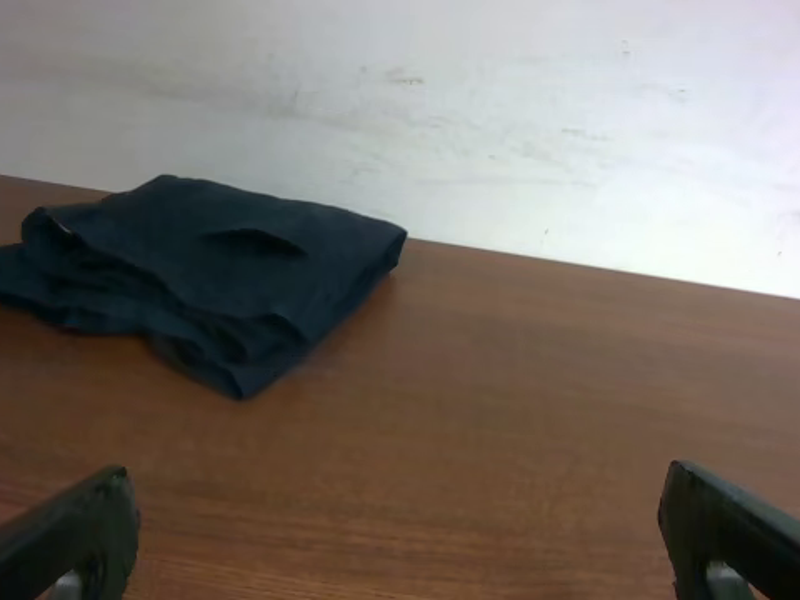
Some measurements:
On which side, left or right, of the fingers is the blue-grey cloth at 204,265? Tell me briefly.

For the blue-grey cloth at 204,265, it's left.

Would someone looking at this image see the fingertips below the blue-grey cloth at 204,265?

Yes.

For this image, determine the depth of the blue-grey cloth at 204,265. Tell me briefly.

It's 43.0 cm away.

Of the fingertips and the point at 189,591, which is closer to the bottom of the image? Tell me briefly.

The point at 189,591 is closer to the bottom edge than the fingertips.

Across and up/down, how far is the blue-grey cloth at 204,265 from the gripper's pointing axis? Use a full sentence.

The gripper should go 15.9 cm to the left and 9.2 cm down.

